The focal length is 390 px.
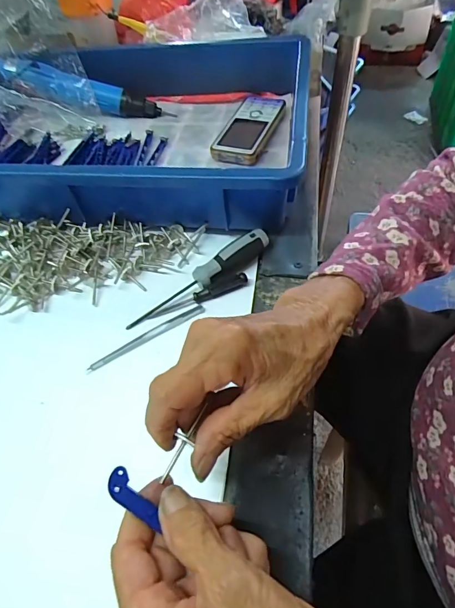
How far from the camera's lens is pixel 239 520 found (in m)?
0.229

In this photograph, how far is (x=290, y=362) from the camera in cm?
20.3

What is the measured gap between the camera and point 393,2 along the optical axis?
2.192 metres

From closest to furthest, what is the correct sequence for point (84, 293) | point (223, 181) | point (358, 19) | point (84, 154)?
point (223, 181), point (84, 293), point (84, 154), point (358, 19)

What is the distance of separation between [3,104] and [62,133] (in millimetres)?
78

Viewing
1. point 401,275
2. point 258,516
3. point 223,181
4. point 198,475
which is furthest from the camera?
point 223,181

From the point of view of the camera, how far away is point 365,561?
360mm

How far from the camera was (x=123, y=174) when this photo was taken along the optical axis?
1.130 feet

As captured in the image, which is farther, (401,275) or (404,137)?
(404,137)

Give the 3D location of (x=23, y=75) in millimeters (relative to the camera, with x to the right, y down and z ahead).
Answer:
(-270, -302, 518)

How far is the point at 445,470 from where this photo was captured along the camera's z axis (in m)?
0.251

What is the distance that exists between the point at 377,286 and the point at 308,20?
0.622 metres

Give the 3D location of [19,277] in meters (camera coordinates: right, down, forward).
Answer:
(-0.197, -0.025, 0.370)

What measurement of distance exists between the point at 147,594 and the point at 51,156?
0.507m

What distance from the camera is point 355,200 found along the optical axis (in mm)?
1504

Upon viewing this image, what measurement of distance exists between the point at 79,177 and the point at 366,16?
600mm

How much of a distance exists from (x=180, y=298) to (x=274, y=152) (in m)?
0.231

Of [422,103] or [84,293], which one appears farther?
[422,103]

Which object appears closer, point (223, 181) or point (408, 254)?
point (408, 254)

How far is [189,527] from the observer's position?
171 millimetres

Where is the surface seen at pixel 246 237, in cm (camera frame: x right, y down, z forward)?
(1.7, -6.0, 35.7)

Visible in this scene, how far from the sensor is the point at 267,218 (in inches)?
15.44

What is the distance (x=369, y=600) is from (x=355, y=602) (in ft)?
0.042
